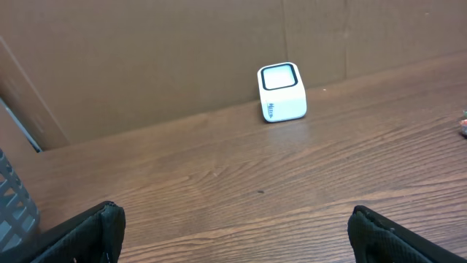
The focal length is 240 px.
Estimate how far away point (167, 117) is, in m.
0.670
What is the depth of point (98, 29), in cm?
55.4
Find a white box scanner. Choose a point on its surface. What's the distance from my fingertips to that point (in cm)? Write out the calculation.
Where the fingertips would meet: pixel (232, 216), depth: about 9.5 cm
White box scanner: pixel (282, 96), depth: about 47.4 cm
Ahead = object depth - fingertip depth = 47.4 - 9.5 = 37.9 cm
Right of the fingertips: about 9.7 cm
Down from the fingertips: about -10.6 cm
Distance = sqrt(ahead^2 + right^2 + down^2) = sqrt(37.9^2 + 9.7^2 + (-10.6)^2) = 40.5 cm
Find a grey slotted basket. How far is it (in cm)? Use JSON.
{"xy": [18, 208], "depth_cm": 30.2}
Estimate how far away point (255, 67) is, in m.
0.599
